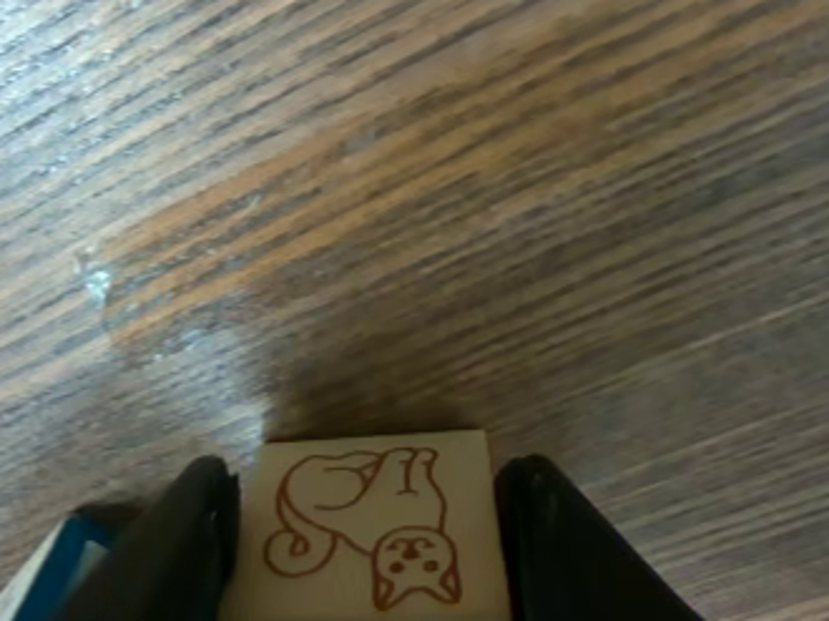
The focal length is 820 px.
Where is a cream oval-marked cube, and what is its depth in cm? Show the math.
Location: (370, 582)
Edges: (239, 546), (498, 546)
Span in the image = 498 - 239 = 259 px
Actual span ≈ 2.7 cm
Depth = focal length * actual span / span in the image = 820 * 2.7 / 259 = 8.5 cm
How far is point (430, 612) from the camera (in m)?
0.079
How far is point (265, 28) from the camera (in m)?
0.088
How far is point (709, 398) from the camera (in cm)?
10.3
